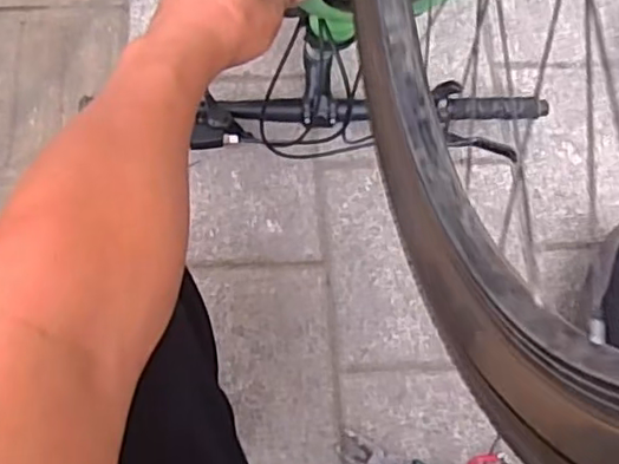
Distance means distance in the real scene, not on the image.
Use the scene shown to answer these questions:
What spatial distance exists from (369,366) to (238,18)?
525 millimetres

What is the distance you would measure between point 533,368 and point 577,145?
0.727 meters

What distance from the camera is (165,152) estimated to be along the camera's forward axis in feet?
1.168

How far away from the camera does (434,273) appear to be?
418 mm

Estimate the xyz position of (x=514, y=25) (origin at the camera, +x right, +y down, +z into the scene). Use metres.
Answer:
(0.283, -0.293, 1.005)

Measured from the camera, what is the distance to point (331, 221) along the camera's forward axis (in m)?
0.898

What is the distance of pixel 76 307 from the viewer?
0.281 metres

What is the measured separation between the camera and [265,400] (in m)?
0.848

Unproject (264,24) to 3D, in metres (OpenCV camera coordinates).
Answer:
(-0.032, -0.143, 0.470)

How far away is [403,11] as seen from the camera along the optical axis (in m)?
0.521

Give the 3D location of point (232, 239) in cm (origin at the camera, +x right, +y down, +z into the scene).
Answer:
(-9.9, 0.6, 88.2)

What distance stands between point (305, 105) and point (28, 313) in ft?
2.127

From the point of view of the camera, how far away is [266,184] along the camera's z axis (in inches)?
35.36

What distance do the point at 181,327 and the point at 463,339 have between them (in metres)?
0.155

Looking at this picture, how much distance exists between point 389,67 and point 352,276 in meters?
0.415

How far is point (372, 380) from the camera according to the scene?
0.871 m

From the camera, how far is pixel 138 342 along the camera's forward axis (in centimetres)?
31.7

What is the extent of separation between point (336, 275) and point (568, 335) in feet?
1.930
